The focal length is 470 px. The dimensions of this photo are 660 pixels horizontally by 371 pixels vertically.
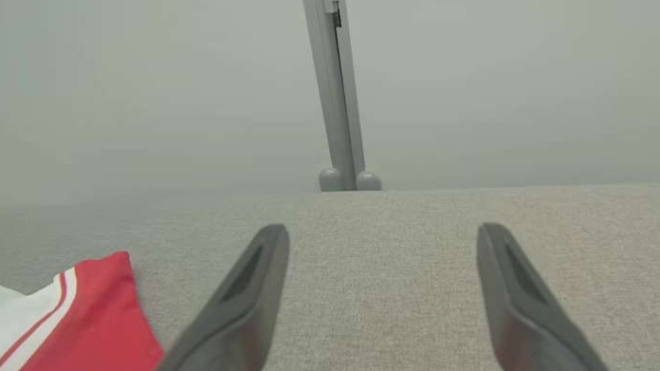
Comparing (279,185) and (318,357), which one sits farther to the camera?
(279,185)

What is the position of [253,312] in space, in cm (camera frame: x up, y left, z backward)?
(-2.2, 1.3, -8.4)

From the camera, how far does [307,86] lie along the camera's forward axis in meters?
0.739

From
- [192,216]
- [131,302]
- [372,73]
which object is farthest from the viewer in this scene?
[372,73]

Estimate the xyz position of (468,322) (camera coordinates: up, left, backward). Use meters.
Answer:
(-0.084, -0.085, -0.281)

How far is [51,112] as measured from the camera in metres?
0.870

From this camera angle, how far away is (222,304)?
0.086 m

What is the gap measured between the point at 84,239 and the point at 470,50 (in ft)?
1.704

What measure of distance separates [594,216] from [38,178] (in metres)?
0.980

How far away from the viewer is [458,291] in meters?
0.307

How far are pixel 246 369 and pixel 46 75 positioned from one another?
0.908 meters

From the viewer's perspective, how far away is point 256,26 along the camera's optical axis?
2.331ft

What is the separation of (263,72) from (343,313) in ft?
1.715

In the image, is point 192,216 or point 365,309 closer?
point 365,309

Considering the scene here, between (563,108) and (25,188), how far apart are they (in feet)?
3.280

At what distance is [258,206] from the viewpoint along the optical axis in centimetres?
46.8

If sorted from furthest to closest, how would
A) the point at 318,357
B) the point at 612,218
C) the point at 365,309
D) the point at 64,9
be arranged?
1. the point at 64,9
2. the point at 612,218
3. the point at 365,309
4. the point at 318,357

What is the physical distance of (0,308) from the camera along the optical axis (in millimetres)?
321

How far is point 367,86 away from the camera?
2.308 feet

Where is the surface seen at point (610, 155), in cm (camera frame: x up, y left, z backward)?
(4.6, -41.7, -66.3)

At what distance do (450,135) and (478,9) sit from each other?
0.610ft

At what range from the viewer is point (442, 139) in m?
0.716
